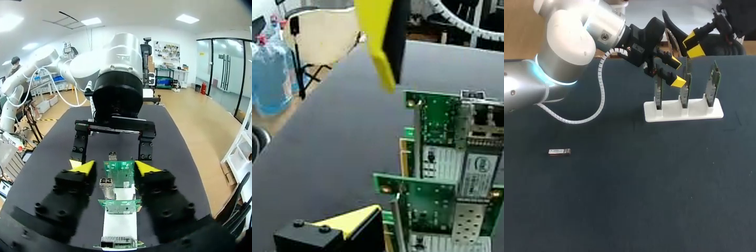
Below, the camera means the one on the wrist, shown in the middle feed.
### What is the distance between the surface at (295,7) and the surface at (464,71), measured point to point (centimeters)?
256.6

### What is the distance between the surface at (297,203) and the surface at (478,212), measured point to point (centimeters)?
23.7

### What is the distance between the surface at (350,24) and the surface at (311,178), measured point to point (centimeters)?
118.7

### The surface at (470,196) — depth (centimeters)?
12.1

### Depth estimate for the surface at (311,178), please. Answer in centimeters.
33.3

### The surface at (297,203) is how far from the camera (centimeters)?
30.6

